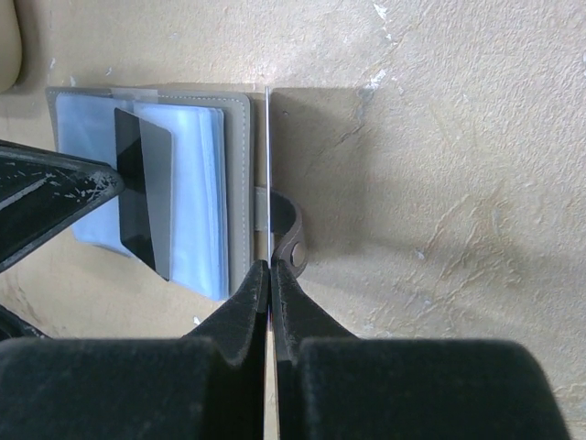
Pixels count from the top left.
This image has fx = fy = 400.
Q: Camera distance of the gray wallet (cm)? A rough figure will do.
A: 18cm
